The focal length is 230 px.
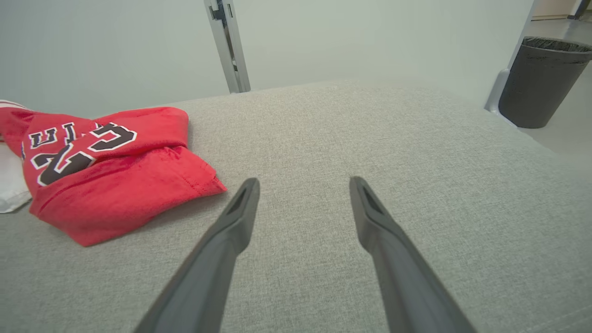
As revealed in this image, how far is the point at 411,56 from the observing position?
80.5 centimetres

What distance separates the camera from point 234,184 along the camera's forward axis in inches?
9.65

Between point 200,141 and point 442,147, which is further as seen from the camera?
point 200,141

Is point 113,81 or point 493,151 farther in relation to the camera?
point 113,81

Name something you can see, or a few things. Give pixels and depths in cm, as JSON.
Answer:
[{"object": "jersey", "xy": [106, 175], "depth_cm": 21.0}, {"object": "dark bin", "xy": [539, 80], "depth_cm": 81.7}]

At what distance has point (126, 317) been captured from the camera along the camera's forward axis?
163 mm

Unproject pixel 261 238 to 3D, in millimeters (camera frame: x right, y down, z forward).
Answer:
(-30, 63, 199)

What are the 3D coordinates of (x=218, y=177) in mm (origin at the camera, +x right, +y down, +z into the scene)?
(-86, 12, 254)

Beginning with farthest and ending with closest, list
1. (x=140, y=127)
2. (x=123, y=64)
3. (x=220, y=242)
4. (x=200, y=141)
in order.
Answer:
1. (x=123, y=64)
2. (x=200, y=141)
3. (x=140, y=127)
4. (x=220, y=242)

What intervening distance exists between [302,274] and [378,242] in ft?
0.39

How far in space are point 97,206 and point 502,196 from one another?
37.4 centimetres

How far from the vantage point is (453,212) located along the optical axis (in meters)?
0.21

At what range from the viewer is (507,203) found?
210mm

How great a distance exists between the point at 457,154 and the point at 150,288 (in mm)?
333

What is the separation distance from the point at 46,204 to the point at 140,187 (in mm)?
81

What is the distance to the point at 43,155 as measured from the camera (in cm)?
22.5

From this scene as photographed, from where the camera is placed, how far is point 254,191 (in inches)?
4.04

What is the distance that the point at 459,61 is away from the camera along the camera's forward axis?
0.82 metres
